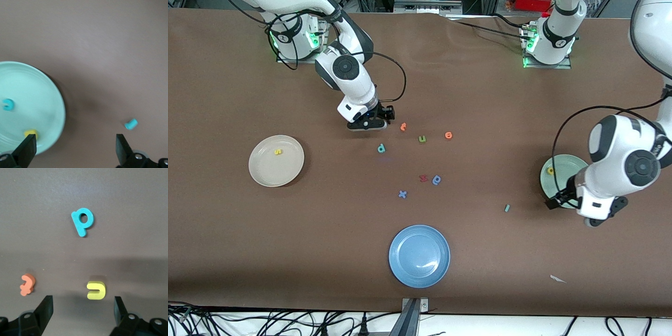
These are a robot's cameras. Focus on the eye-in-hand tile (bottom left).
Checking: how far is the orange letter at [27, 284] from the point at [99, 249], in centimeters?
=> 11.1
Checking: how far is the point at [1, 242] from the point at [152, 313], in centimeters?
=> 23.1
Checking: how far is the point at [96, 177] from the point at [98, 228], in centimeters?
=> 6.1
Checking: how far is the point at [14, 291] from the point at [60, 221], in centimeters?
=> 12.6
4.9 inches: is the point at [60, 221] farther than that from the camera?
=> Yes
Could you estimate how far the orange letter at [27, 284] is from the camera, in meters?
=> 0.192
